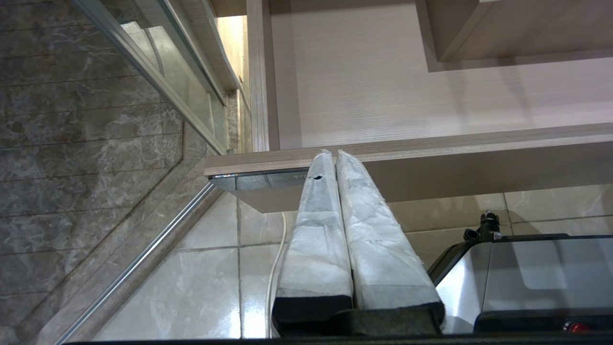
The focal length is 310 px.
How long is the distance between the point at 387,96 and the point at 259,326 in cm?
44.1

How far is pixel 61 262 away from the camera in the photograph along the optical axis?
1.851 feet

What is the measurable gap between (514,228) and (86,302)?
0.802 meters

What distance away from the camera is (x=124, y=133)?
0.630 meters

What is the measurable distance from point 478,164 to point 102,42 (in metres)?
0.731

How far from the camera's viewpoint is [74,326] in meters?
0.525

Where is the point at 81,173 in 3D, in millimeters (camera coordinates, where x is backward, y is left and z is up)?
(-604, 425, 4)

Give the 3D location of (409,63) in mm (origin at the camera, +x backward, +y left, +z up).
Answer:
(-429, -153, 157)

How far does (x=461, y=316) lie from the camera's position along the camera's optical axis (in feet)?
1.212

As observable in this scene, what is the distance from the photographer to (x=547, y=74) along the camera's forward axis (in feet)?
1.393

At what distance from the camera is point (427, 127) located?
1.342ft

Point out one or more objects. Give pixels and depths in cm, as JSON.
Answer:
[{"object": "drawer", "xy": [431, 144], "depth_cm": 22.2}]

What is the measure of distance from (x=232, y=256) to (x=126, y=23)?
1.382 feet

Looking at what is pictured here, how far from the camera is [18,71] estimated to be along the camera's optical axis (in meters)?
0.665

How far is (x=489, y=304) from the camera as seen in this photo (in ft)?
1.229

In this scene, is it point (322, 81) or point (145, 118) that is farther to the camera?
point (145, 118)

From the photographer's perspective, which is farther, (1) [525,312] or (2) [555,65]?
(2) [555,65]

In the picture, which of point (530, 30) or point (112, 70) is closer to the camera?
point (530, 30)
